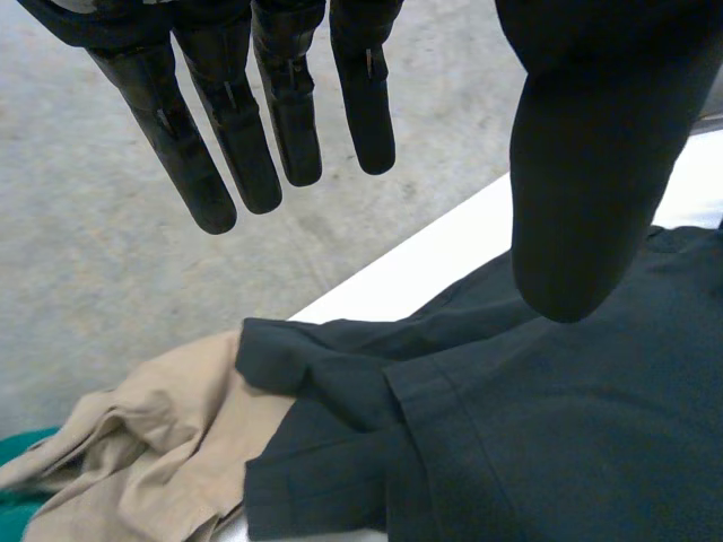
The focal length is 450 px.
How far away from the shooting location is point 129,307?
0.587 m

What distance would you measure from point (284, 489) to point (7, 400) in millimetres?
460

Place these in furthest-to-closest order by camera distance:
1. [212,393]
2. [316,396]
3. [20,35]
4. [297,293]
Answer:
[297,293]
[20,35]
[212,393]
[316,396]

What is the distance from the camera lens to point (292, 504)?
0.276 metres

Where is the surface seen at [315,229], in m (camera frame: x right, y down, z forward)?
(-0.073, -0.070, 0.695)

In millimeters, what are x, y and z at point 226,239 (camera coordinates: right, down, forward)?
(-195, -50, 635)

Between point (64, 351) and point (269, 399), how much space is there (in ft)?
1.142

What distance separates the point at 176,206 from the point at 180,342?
0.624ft

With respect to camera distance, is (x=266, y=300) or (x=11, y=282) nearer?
(x=11, y=282)

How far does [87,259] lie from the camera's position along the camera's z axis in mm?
560

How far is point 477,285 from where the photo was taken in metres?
0.452

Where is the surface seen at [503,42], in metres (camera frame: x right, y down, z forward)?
(0.262, -0.434, 0.821)

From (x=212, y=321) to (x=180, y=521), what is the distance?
36.4cm

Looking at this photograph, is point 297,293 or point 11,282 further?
point 297,293

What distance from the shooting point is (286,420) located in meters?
0.342

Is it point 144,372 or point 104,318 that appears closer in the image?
point 144,372

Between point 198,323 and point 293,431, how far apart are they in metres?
0.356

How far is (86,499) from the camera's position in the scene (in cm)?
35.3

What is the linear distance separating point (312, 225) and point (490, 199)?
0.304 m

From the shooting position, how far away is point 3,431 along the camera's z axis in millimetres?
539

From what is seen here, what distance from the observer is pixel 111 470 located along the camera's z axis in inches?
15.22

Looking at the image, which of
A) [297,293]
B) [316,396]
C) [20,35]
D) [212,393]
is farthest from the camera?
[297,293]

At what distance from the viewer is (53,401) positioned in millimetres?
559
